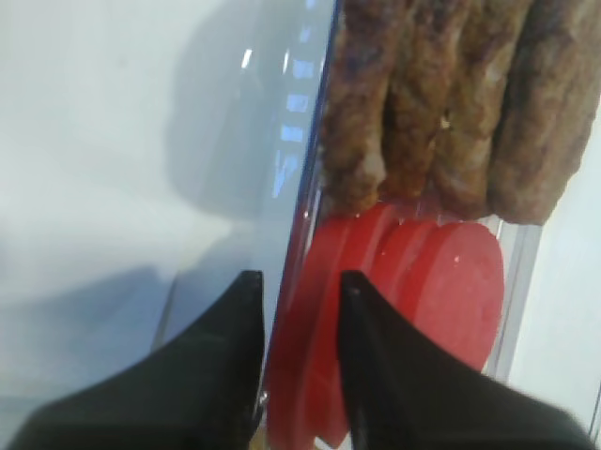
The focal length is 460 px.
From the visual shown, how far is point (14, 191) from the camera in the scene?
0.16 meters

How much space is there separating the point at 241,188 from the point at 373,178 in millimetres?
82

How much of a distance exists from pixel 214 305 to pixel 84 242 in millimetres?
94

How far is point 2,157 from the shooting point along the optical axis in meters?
0.16

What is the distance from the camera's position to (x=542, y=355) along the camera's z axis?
23.0 centimetres

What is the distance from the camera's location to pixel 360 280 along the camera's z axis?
0.11 meters

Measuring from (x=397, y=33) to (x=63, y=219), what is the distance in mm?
131

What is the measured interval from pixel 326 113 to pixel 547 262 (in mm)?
175

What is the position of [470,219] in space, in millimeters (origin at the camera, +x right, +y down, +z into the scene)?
(63, 3, 172)

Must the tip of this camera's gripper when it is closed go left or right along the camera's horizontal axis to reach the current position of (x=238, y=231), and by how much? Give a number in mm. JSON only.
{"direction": "left", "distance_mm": 25}

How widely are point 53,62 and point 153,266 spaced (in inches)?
3.11

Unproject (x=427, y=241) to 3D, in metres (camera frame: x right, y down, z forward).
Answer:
(0.042, 0.010, 0.156)

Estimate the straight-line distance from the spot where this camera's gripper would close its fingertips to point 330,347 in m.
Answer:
0.01

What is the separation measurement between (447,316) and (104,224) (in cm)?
13.0

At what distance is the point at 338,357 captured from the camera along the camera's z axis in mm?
118

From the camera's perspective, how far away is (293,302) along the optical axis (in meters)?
0.12

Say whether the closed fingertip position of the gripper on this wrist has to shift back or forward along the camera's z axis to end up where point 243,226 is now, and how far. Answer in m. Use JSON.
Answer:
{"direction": "forward", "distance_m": 0.058}

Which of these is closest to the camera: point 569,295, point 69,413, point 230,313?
point 69,413

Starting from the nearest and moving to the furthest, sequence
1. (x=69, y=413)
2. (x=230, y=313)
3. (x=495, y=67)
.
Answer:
(x=69, y=413) → (x=230, y=313) → (x=495, y=67)

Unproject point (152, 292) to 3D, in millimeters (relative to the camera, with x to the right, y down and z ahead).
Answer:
(-57, 31, 175)

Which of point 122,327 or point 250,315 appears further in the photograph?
point 122,327

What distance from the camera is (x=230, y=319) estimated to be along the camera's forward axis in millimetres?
89

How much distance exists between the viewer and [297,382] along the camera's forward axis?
4.75 inches

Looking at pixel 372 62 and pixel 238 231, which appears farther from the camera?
pixel 238 231

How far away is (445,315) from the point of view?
0.17 m

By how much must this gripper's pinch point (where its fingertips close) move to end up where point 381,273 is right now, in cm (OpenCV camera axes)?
(2.4, -0.6, 1.6)

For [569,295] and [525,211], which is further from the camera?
[569,295]
